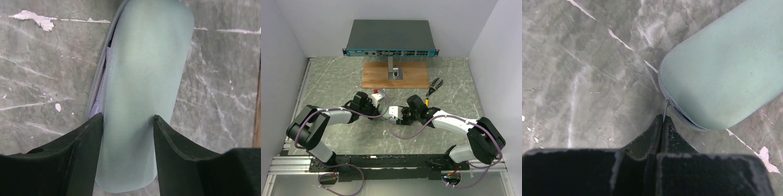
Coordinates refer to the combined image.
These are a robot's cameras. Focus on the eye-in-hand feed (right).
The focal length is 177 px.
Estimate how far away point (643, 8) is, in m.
0.157
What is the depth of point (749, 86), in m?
0.111
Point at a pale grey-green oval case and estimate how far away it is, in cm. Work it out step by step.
Location: (752, 61)
Edge pixels: (732, 10), (780, 92)
Span in the image = √((780 − 732)² + (92 − 10)²) = 95 px
True span ≈ 6.5 cm
Depth = focal length × true span ÷ span in the image = 177 × 6.5 ÷ 95 = 12.1 cm
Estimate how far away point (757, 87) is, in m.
0.112
